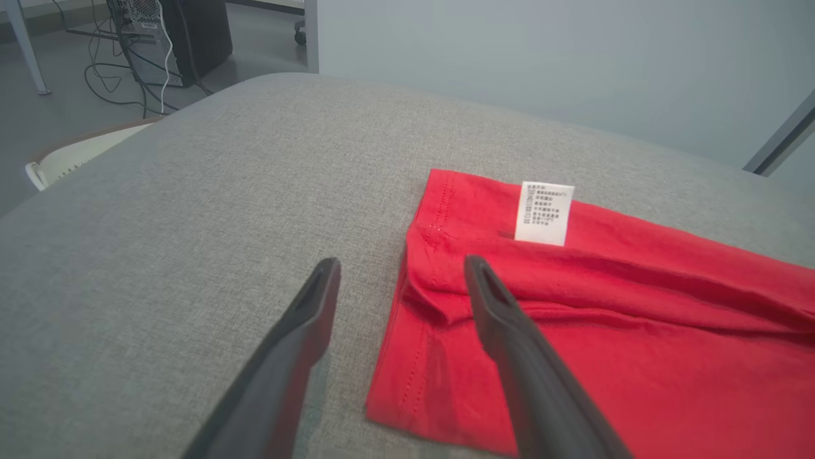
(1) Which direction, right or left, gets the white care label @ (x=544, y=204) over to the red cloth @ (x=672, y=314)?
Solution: Right.
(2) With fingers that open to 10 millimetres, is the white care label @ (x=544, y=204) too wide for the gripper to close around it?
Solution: Yes.
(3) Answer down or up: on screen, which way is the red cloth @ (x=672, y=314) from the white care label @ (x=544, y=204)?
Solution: Down.
